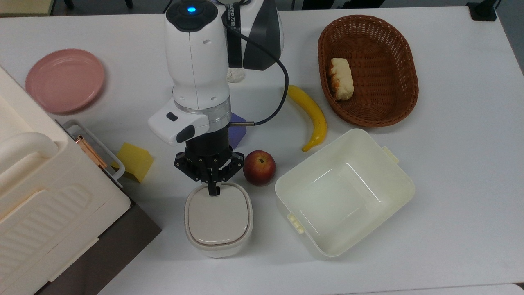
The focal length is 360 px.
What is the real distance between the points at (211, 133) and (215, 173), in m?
0.103
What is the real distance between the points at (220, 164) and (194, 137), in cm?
9.3
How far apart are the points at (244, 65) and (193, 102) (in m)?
0.123
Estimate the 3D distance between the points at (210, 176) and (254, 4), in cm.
31.5
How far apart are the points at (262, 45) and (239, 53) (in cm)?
3.9
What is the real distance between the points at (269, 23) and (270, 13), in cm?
1.9
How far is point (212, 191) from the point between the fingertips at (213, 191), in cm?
0.9
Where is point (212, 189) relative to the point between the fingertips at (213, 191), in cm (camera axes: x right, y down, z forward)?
-0.1, -0.4, -0.9
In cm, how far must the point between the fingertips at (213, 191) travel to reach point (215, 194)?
1.3
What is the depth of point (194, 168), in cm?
68.7
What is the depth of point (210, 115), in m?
0.545
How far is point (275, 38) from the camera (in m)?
0.559
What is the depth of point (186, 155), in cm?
64.2
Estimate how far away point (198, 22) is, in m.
0.466
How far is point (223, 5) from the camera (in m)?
0.571
